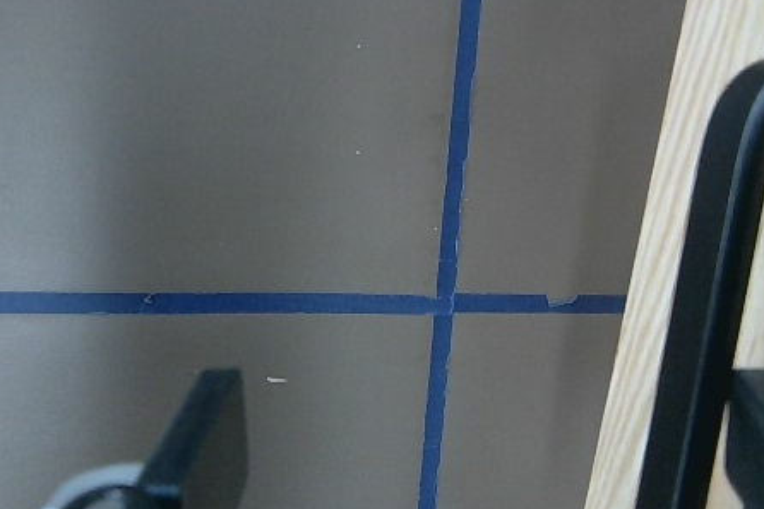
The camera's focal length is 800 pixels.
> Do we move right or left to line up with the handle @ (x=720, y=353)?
right
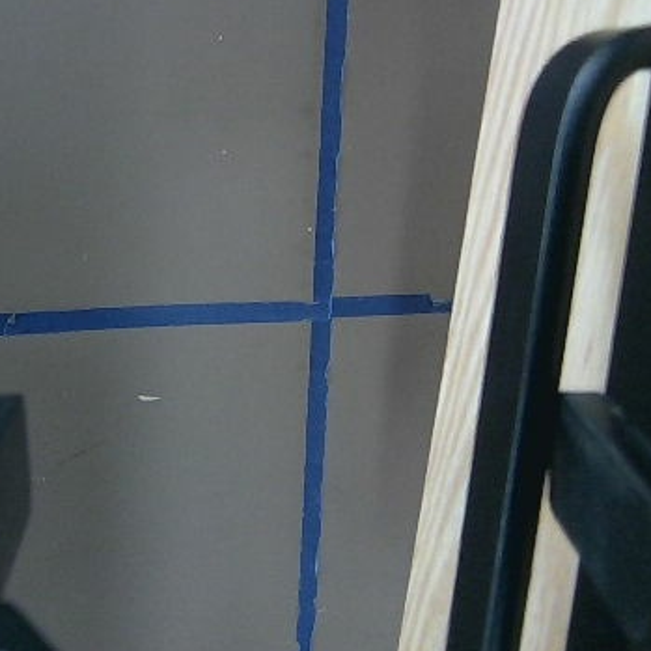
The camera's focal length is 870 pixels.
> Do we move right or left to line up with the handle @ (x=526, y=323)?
right
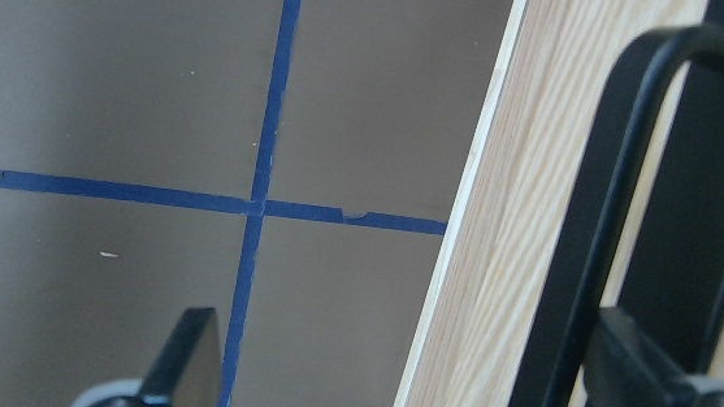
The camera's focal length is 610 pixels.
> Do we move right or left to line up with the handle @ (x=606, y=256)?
right
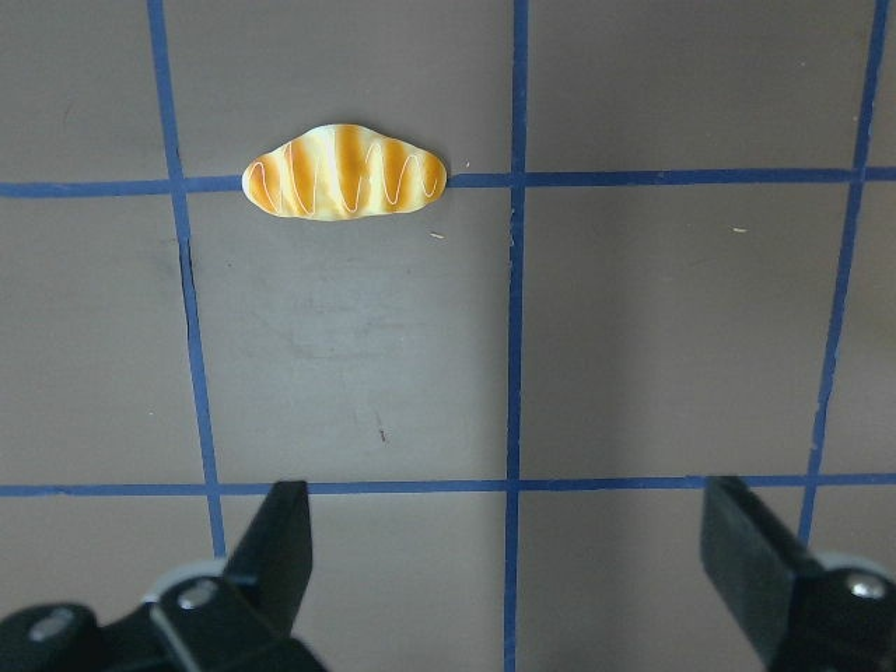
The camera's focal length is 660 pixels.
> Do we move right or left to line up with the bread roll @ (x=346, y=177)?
left
